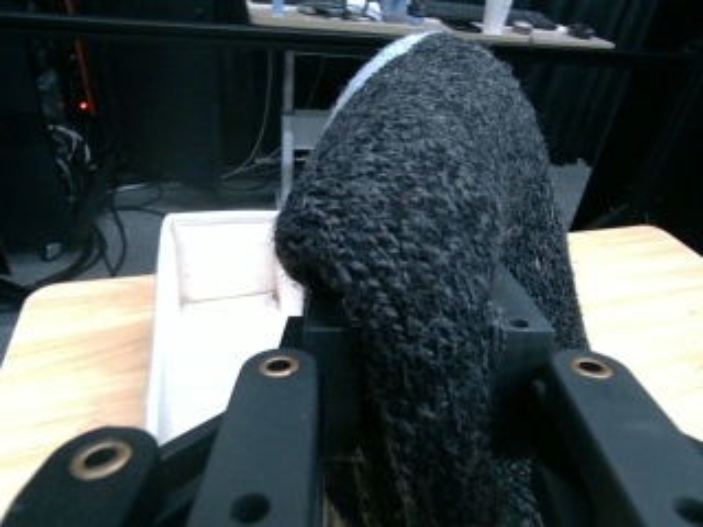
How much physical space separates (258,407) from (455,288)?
1.38 inches

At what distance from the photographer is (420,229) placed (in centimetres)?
7.7

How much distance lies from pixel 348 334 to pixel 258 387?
17 mm

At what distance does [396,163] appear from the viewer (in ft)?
0.27

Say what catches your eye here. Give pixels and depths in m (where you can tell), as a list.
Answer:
- bin [207, 288]
- sock [422, 198]: 0.079 m

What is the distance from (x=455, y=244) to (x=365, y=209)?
0.052 feet

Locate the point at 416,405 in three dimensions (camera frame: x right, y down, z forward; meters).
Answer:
(0.010, 0.022, 0.074)

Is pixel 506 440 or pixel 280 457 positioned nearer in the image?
pixel 280 457

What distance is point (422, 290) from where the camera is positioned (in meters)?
0.07

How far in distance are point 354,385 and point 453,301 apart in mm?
22

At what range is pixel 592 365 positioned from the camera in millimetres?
76

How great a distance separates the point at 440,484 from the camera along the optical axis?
7.6 cm

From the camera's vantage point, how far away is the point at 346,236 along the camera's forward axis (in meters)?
0.08

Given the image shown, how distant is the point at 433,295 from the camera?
0.246 ft

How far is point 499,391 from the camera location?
8.1cm

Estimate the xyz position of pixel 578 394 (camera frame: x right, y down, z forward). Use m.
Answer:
(0.033, 0.019, 0.069)
